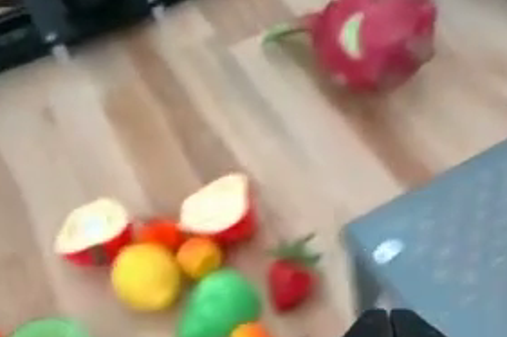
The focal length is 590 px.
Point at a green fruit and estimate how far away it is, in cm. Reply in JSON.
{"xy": [222, 305], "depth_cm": 38.4}
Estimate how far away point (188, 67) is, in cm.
56.3
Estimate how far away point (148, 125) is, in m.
0.520
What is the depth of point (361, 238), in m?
0.261
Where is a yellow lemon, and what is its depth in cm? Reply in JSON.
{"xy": [147, 274], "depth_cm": 38.4}
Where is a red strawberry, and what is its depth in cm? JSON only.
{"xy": [291, 278], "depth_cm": 38.3}
